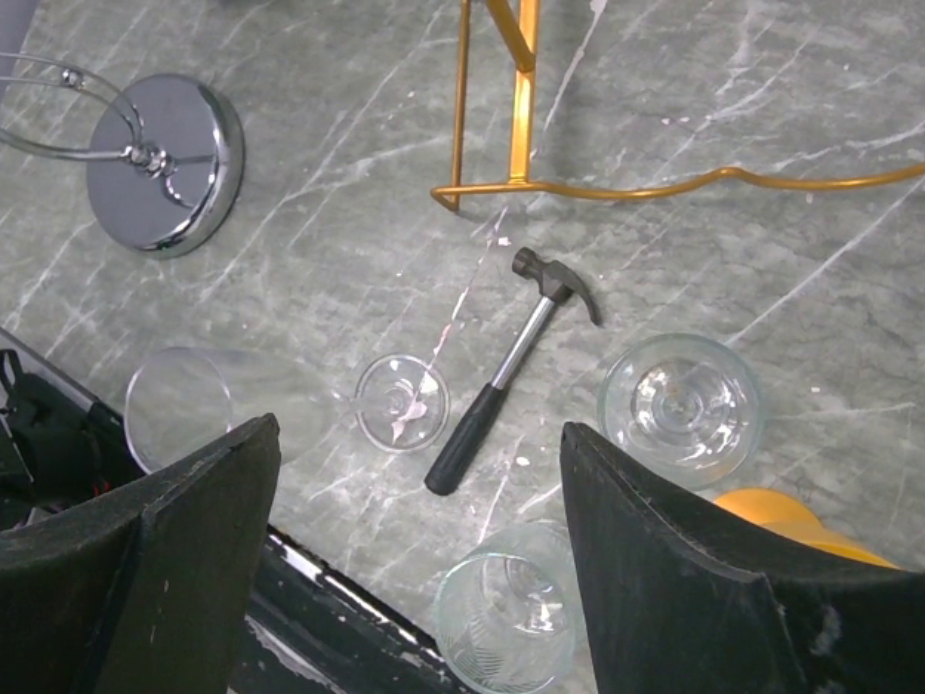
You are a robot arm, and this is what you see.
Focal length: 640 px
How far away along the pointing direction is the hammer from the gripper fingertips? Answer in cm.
21 centimeters
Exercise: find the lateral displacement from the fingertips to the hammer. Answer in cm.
right 7 centimeters
